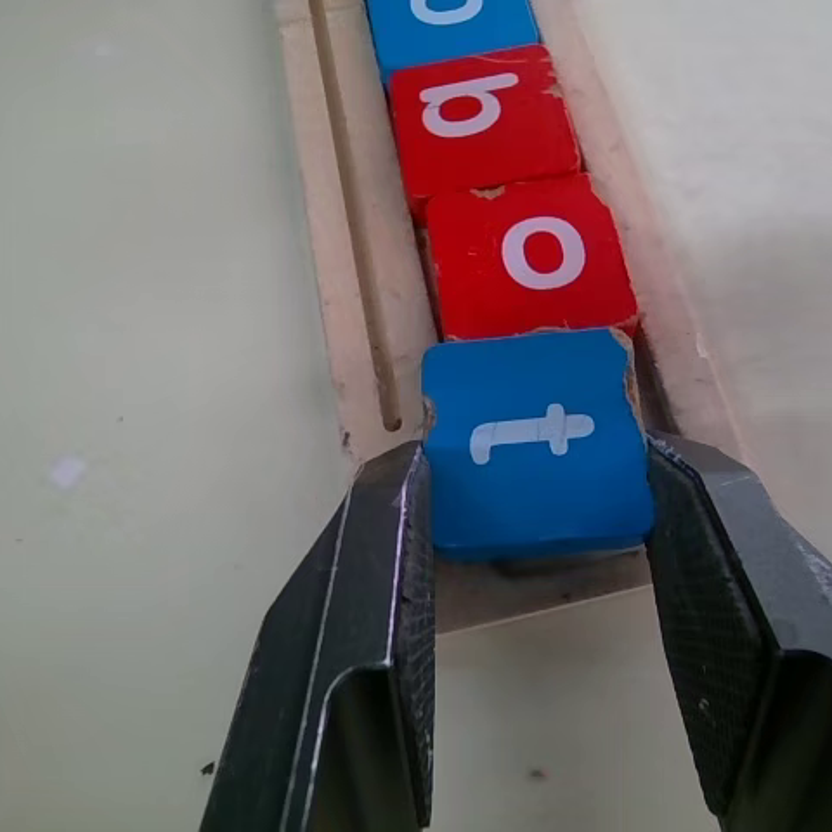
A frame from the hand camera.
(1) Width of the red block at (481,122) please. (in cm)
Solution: 3.0
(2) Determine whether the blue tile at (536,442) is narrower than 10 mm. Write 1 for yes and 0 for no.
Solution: 0
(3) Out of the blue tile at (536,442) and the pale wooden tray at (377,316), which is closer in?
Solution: blue tile
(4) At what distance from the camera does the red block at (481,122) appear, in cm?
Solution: 12.1
